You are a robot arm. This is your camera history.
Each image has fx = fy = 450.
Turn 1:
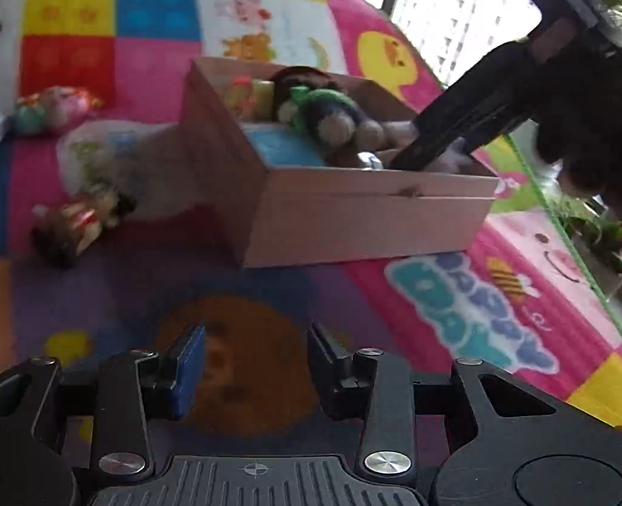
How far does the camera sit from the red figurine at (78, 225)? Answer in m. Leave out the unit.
0.215
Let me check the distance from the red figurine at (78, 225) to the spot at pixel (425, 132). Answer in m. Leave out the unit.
0.200
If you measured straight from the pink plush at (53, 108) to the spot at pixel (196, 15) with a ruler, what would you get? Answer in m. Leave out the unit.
0.236
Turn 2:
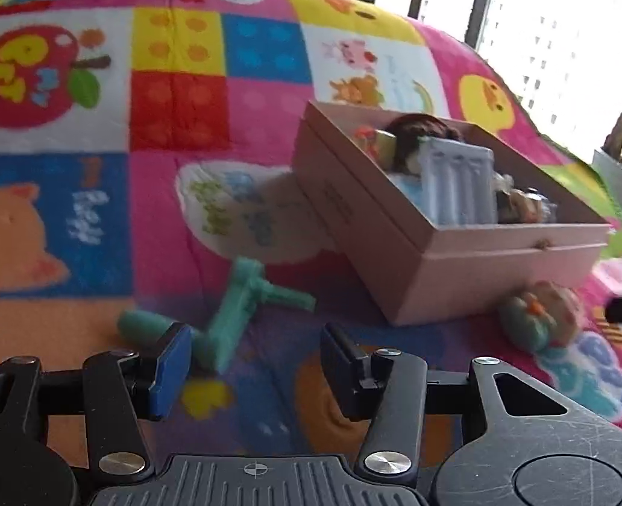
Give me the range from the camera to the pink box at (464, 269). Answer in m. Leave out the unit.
0.255
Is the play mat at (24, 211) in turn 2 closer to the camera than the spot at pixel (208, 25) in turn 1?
yes
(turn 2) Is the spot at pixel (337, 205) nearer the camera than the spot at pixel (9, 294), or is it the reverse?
spot at pixel (9, 294)
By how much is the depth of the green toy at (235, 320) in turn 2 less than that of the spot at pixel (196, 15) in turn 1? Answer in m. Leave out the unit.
0.232
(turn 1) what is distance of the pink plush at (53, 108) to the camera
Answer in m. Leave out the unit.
0.296
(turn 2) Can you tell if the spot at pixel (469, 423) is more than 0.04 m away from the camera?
yes
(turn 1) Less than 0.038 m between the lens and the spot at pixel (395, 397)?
no
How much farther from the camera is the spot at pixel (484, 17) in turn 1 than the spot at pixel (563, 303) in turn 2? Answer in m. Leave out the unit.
1.915
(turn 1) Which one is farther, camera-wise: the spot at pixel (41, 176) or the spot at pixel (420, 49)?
spot at pixel (420, 49)
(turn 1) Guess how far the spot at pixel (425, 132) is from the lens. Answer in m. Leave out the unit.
0.249
